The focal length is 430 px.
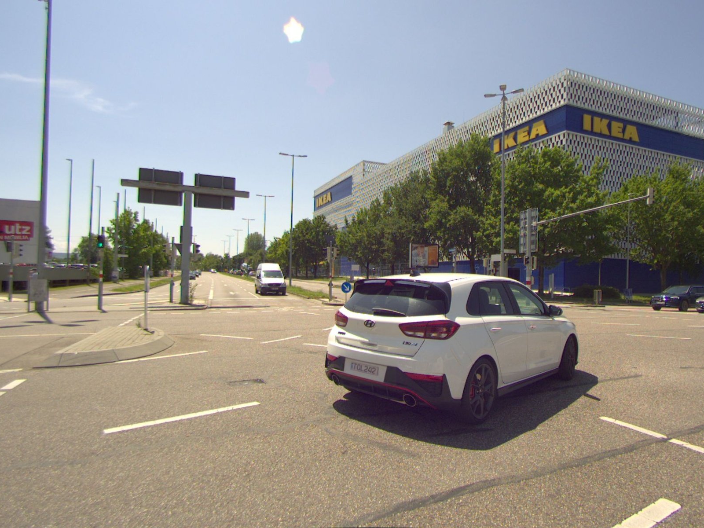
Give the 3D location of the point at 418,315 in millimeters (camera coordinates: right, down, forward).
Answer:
(592, 438, 3813)

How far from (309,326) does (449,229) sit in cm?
4849

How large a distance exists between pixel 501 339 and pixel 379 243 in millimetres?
69231

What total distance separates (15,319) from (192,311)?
16.8 ft

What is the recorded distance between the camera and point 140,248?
67480mm

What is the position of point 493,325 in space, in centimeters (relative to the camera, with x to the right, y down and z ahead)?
(149, 62, 448)

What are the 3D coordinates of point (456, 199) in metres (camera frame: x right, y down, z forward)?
(13.65, -8.00, 55.96)

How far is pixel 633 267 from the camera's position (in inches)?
2451

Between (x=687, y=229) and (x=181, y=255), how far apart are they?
4273 cm

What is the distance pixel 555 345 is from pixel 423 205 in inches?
2483

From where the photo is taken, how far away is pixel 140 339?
25.6 ft

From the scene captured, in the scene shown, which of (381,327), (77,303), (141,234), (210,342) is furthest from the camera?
(141,234)

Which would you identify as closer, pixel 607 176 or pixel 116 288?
pixel 116 288

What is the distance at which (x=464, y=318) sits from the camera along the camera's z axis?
4.16 m

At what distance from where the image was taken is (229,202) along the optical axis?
24407 millimetres

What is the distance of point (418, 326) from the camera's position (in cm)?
383

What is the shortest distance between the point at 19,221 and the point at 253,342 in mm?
30533

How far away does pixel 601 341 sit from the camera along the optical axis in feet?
30.6

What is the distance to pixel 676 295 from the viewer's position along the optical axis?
83.8ft

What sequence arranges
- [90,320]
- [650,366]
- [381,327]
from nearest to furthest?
[381,327], [650,366], [90,320]

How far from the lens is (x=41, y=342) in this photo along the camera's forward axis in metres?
8.60

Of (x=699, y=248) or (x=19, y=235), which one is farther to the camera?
(x=699, y=248)
